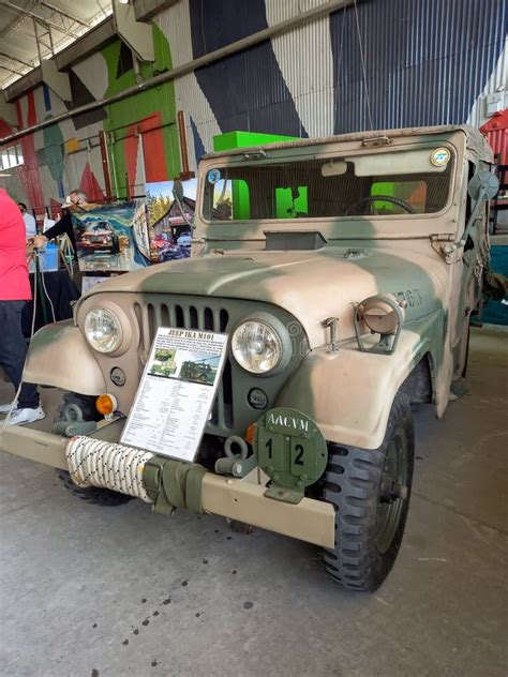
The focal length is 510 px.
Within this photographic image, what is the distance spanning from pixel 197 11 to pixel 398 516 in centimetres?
1072

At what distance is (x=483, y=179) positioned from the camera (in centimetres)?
235

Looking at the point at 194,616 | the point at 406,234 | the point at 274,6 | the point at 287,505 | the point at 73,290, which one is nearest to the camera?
the point at 287,505

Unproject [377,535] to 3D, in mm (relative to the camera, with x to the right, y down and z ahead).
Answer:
(440, 699, 1812)

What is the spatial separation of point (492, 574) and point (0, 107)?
21.3 m

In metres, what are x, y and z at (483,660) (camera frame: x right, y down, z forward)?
(0.72, 1.01, 1.59)

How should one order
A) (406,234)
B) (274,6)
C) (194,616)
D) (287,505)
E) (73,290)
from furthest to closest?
(274,6), (73,290), (406,234), (194,616), (287,505)

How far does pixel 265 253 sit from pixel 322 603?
1612 millimetres

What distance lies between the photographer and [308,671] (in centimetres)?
158

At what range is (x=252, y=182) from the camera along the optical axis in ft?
9.78

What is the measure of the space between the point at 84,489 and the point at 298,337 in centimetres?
131

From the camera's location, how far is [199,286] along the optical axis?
1.85 meters

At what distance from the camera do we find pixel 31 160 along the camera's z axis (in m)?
18.0

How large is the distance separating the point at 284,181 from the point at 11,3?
13.7 metres

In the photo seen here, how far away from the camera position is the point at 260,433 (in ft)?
5.26

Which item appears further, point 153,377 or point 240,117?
point 240,117

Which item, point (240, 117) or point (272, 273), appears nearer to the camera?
point (272, 273)

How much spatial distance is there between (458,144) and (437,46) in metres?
5.38

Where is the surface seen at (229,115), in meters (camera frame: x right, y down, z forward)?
(-0.47, -4.36, 9.95)

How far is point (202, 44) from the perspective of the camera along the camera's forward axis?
1007 cm

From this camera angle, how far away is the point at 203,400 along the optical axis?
1806 millimetres

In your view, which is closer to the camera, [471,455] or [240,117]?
[471,455]

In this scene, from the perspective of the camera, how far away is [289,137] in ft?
28.5
